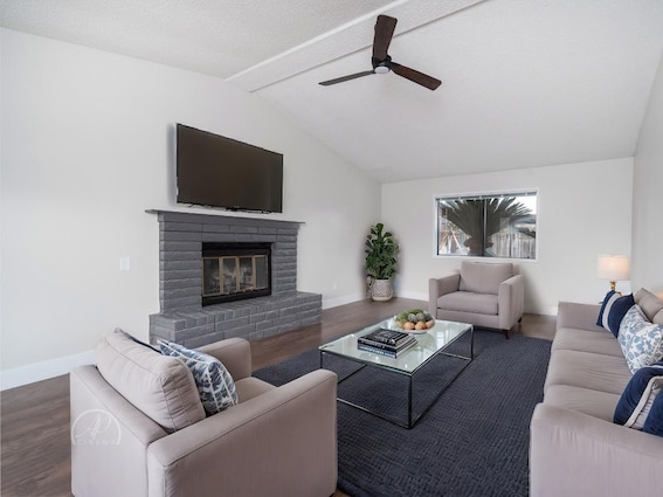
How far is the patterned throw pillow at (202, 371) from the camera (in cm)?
124.1
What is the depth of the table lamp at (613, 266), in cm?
349.4
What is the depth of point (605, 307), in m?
2.82
